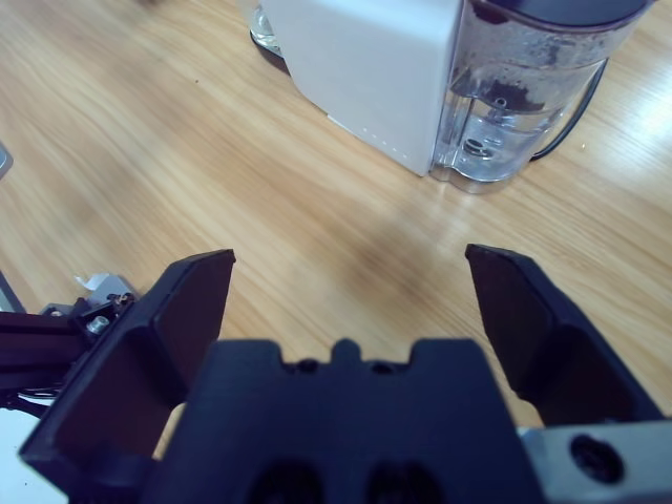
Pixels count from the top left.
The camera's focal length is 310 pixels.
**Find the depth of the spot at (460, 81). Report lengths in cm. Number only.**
18.5

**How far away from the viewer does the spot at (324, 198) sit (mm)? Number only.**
312

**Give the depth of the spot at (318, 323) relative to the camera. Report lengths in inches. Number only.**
11.2

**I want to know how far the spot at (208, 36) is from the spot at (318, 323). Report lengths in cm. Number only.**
38.3

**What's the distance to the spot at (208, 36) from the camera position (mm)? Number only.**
384

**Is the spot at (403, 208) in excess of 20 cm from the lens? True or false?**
True.

